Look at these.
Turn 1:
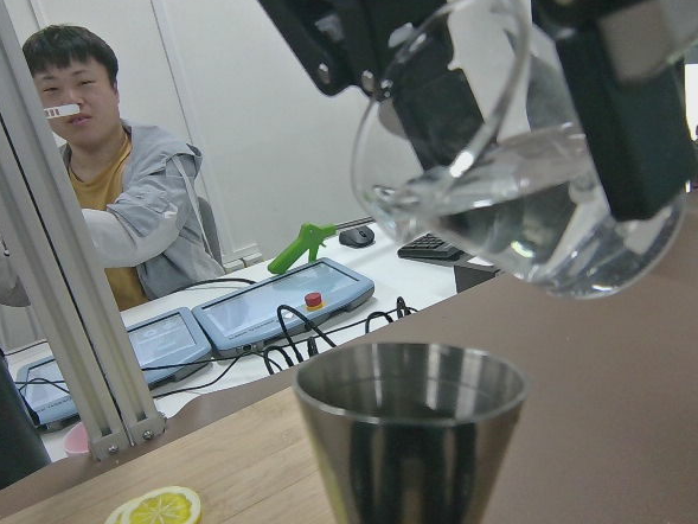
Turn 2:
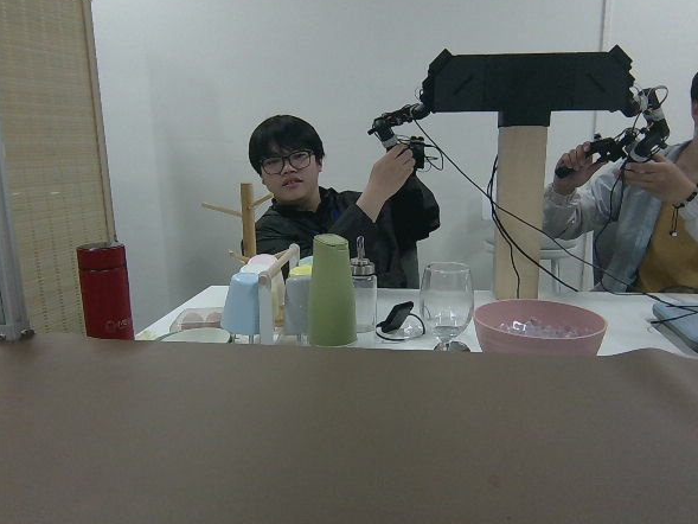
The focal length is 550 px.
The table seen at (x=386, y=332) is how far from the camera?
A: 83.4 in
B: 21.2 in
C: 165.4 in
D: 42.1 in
D
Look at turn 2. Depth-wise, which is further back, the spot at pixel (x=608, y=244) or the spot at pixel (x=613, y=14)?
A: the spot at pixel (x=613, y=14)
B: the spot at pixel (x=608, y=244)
A
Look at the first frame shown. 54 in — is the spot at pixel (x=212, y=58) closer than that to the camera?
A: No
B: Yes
A
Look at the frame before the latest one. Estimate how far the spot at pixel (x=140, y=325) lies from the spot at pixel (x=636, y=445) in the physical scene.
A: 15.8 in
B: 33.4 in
B
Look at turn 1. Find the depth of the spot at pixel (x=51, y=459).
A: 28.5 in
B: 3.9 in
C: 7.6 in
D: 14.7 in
A
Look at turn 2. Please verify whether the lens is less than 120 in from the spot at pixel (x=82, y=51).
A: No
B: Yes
B
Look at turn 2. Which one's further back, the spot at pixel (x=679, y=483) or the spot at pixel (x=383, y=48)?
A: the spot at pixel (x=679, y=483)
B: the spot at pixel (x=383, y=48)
B
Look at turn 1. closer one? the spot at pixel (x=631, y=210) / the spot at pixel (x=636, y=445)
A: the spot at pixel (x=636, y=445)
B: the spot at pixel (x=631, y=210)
B
